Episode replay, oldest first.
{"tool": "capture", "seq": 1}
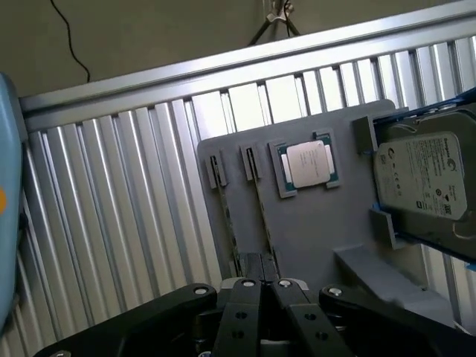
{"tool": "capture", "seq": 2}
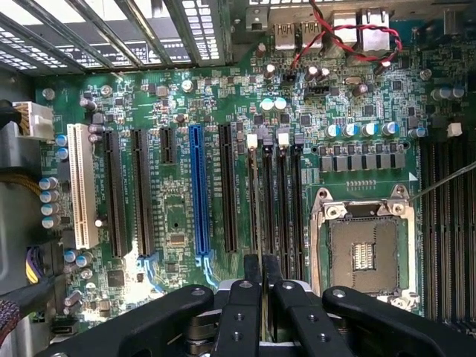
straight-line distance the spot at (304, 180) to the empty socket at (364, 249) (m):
0.07
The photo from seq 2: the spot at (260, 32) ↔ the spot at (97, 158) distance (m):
0.15
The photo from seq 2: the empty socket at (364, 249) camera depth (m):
0.21
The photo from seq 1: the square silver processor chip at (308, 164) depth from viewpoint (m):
0.29
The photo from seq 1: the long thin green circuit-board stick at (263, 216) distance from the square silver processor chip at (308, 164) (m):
0.07
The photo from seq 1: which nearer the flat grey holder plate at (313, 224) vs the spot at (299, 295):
spot at (299, 295)
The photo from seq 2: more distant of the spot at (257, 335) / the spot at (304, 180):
spot at (304, 180)
